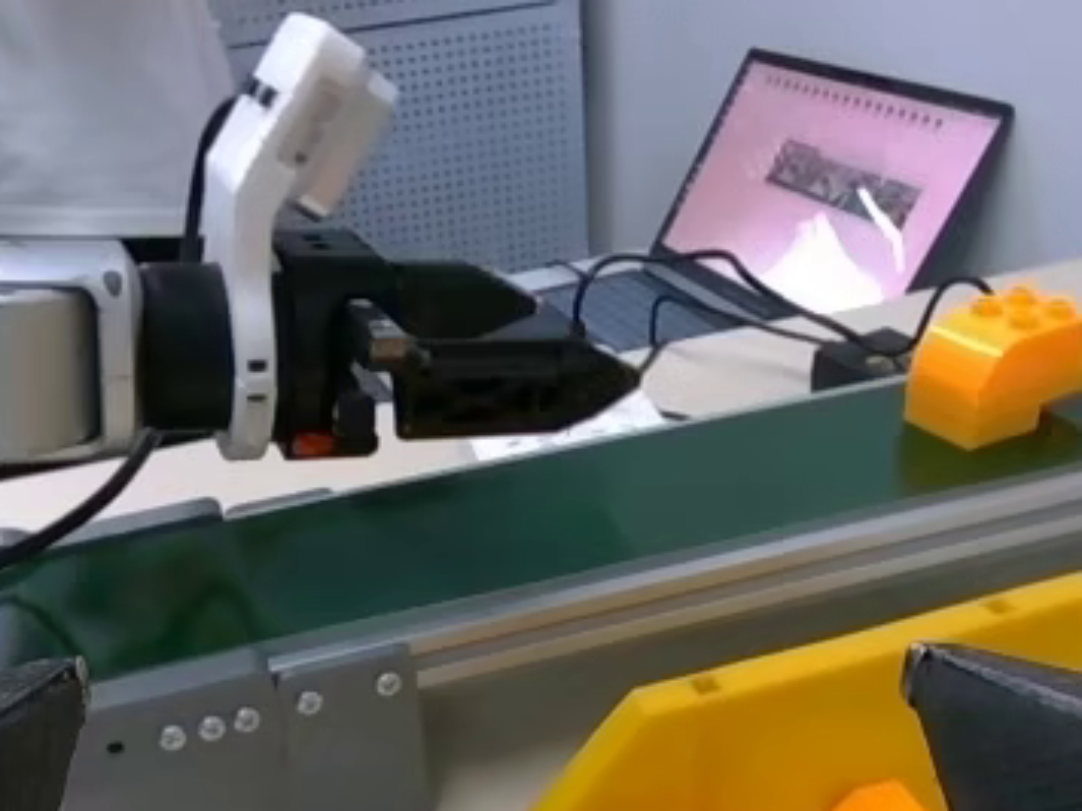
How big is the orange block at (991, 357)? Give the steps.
Actual size ~ 4.5 cm
Opposite edges: (961, 311), (1036, 426)
Size in the image = sqrt((1036 - 961)**2 + (426 - 311)**2) = 137 px
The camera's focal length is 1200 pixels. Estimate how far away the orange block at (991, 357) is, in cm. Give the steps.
Distance = focal length * actual size / size in the image = 1200 * 4.5 / 137 = 39.4 cm
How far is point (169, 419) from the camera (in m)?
0.329
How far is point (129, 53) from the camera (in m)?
0.936
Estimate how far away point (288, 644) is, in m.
0.329
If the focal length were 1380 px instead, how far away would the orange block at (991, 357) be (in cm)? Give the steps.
Distance = focal length * actual size / size in the image = 1380 * 4.5 / 137 = 45.3 cm
